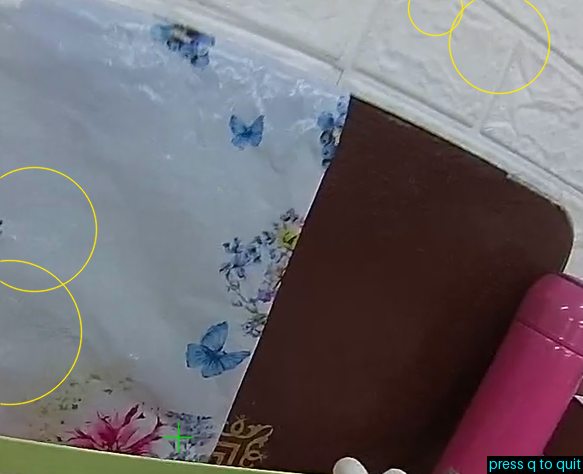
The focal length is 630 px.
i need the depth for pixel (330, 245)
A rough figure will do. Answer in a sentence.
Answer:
The z-distance from the camera to pixel (330, 245) is 356 mm.
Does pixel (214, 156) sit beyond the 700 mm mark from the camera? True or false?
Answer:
False.
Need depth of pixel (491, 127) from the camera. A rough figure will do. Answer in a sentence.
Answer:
Pixel (491, 127) sits 390 mm from the camera.
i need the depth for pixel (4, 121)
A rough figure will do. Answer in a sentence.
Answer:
Relative to the camera, pixel (4, 121) sits at a depth of 267 mm.
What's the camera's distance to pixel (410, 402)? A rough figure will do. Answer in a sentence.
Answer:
Along the camera's viewing axis, pixel (410, 402) is 427 mm out.
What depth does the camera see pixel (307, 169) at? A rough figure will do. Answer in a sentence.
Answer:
Along the camera's viewing axis, pixel (307, 169) is 331 mm out.
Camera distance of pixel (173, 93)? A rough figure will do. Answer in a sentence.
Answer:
The distance from the camera to pixel (173, 93) is 292 mm.
